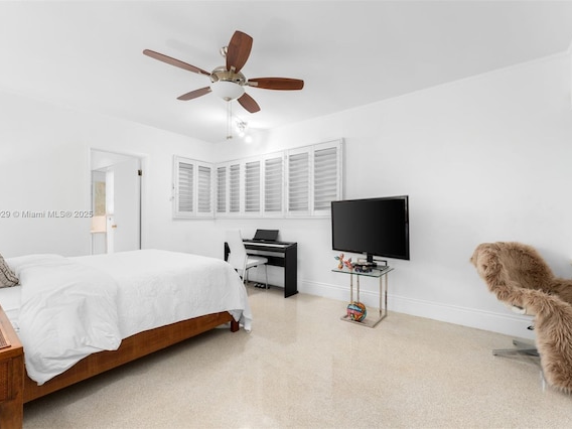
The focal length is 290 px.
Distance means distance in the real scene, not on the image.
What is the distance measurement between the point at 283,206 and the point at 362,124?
5.36 feet

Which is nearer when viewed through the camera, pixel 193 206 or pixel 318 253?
pixel 318 253

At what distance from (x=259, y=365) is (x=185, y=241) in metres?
3.32

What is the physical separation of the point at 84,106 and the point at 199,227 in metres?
2.49

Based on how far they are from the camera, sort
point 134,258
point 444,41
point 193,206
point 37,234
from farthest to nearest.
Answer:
point 193,206 > point 37,234 > point 134,258 > point 444,41

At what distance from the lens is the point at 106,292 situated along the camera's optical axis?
1.90 m

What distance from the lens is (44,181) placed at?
3.51 meters

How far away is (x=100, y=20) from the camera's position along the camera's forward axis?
7.01 ft

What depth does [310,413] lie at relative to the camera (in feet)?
5.55

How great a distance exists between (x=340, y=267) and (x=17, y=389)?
106 inches

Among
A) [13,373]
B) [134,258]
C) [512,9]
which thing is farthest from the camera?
[134,258]

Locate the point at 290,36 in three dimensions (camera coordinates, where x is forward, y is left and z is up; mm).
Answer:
(2313, -35, 1409)

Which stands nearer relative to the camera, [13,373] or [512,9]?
[13,373]

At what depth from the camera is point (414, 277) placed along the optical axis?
3.33 metres

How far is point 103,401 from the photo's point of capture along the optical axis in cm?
179

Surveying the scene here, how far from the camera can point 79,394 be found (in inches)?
73.4

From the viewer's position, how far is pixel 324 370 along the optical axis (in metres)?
2.16

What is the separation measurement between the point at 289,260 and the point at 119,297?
2466 millimetres

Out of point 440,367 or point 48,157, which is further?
point 48,157

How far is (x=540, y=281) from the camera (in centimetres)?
243

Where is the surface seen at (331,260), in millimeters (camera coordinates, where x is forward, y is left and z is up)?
(4028, -631, -633)

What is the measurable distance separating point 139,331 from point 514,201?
3441 mm

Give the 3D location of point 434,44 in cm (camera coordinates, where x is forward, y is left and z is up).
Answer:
(244, -124, 142)
